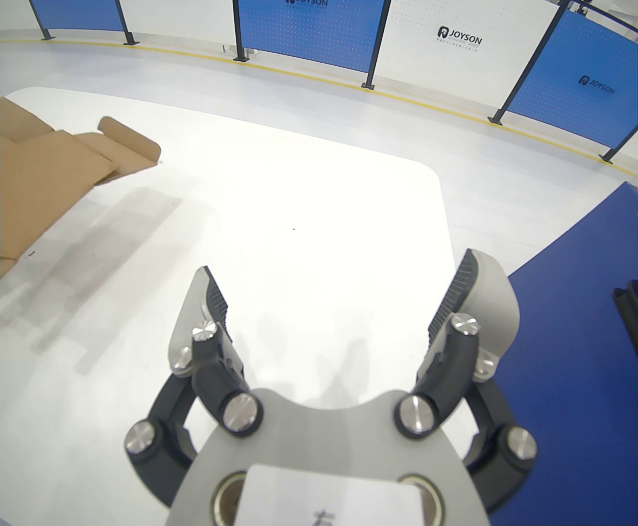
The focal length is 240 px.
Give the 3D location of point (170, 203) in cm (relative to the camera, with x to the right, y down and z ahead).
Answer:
(-21.9, -6.9, 32.3)

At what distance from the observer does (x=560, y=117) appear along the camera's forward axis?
228.2 cm

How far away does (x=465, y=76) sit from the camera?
2.27m

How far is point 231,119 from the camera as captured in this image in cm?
47.5

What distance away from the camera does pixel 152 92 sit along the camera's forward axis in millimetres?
2065

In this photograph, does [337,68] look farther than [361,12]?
Yes

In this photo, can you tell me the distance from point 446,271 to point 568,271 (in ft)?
0.53

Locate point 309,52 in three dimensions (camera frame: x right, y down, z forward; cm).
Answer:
(-19.9, -218.3, 250.5)

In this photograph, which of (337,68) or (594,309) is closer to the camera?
(594,309)

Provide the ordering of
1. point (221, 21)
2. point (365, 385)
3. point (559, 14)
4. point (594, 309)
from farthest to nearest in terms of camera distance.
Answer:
1. point (221, 21)
2. point (559, 14)
3. point (594, 309)
4. point (365, 385)

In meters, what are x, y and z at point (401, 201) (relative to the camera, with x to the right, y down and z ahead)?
(0.123, -0.086, 0.396)

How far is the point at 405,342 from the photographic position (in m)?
0.25

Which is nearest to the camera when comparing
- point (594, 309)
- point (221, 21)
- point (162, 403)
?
point (162, 403)

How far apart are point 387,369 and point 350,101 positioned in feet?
8.99

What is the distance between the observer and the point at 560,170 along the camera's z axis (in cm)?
220.3

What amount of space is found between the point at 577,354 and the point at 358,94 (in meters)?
2.91

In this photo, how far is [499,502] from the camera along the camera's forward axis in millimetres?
51

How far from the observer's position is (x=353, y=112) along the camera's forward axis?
2.26 metres

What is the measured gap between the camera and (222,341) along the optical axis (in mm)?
82

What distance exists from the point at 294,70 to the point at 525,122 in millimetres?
2569

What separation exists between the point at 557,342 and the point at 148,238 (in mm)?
520

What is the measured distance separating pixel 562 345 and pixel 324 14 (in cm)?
315.3
